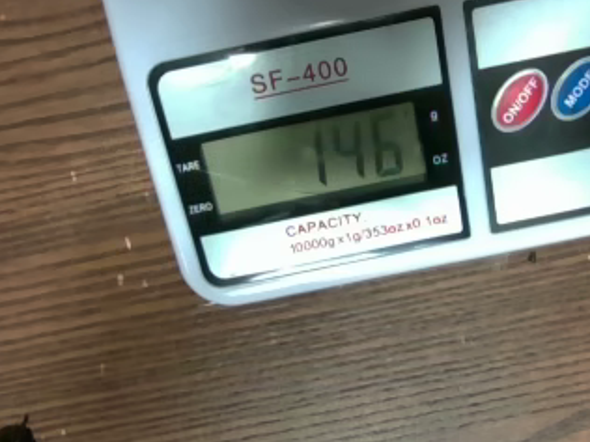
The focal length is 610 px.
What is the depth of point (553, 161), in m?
0.149
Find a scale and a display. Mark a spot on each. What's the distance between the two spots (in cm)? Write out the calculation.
Scale: at (441, 88), depth ≈ 14.2 cm
Display: at (346, 153), depth ≈ 14.7 cm
Gap across the image ≈ 2.7 cm
Depth gap = 14.7 − 14.2 = 0.5 cm
Distance = √(gap across the image² + depth gap²) = √(2.7² + 0.5²) = 2.7 cm
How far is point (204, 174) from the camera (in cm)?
14.7
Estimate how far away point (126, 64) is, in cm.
13.8
